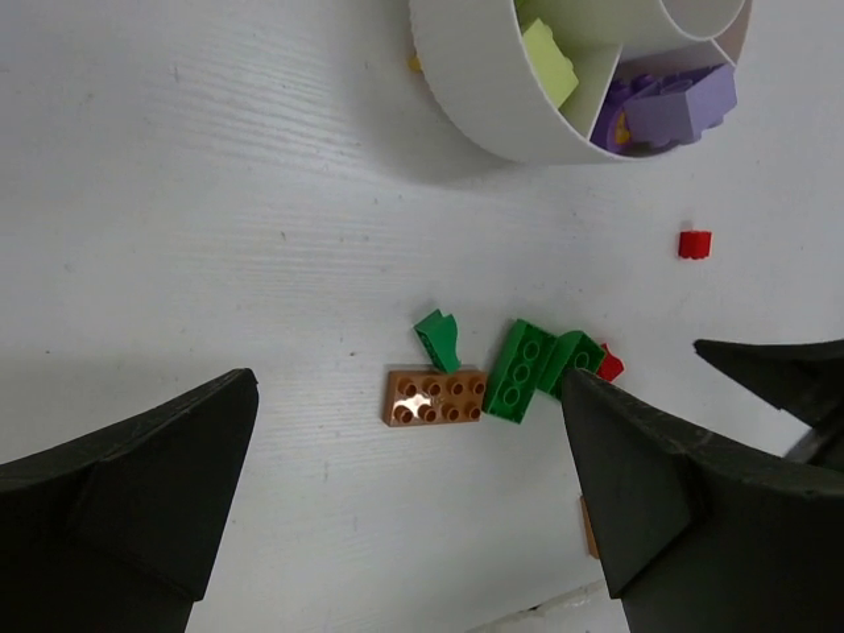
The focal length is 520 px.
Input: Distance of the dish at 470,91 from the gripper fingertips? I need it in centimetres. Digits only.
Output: 13.9
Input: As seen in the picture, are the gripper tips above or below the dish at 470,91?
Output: below
